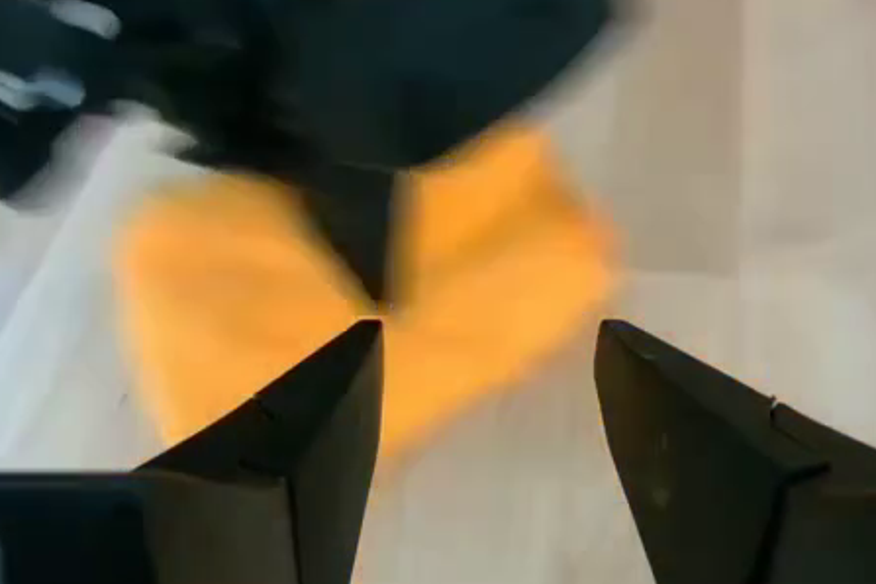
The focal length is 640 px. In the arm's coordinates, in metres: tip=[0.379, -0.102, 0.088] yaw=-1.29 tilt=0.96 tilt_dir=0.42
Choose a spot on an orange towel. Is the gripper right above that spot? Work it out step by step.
Orange towel: pixel (475, 343)
Going straight down, the gripper lands at: (526, 495)
Error right in the picture ~ -0.012 m
Error up in the picture ~ 0.044 m
Picture right, in the arm's axes = (cos(yaw), sin(yaw)) = (cos(-1.29), sin(-1.29)) = (0.277, -0.961)
Picture up, in the arm's axes = (-sin(yaw), cos(yaw)) = (0.961, 0.277)
Move = error right * picture right + error up * picture up = -0.012 * (0.277, -0.961) + 0.044 * (0.961, 0.277) = (0.039, 0.024) m
New position = tip + move = (0.379, -0.102) + (0.039, 0.024) = (0.418, -0.078) m
Length of the move = sqrt(0.039**2 + 0.024**2) = 0.046 m
Lined up (within 0.02 m)? 0.046 >= 0.02, so no
